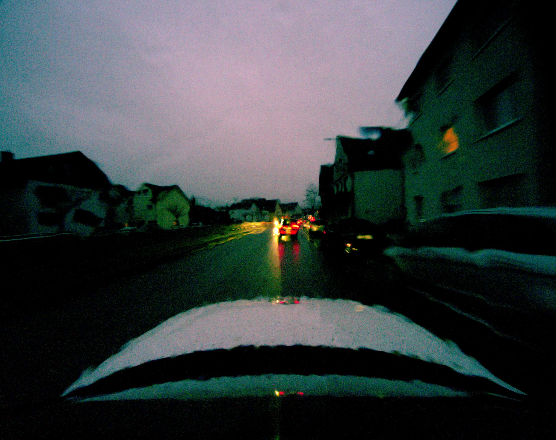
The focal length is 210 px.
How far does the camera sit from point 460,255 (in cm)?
264

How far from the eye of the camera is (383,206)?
1833 centimetres

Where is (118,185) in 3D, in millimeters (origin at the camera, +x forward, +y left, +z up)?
(29464, 23132, 4698)

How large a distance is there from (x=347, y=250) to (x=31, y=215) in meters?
30.5

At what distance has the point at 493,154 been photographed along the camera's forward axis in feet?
20.8

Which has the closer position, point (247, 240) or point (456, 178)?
point (456, 178)

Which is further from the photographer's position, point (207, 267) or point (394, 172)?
point (394, 172)

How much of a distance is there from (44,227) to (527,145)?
35.3m

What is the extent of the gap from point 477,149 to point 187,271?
1029 centimetres

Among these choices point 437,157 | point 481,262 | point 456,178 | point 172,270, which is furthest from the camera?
point 437,157

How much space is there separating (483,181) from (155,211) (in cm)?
4240

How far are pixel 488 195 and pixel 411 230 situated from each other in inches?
213

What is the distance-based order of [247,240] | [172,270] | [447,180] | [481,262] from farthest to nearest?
1. [247,240]
2. [447,180]
3. [172,270]
4. [481,262]

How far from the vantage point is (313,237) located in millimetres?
16691

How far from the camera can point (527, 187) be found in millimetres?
5370

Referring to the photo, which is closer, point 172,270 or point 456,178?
point 172,270

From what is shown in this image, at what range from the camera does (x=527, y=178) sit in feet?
17.6

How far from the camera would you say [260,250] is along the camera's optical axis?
10.4m

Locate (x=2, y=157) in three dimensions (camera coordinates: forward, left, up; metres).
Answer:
(24.54, 33.00, 7.16)

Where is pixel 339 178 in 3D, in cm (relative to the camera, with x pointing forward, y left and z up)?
(2253, -627, 426)

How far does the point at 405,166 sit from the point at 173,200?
1642 inches

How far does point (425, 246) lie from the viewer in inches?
132

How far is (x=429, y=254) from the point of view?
3.17 meters
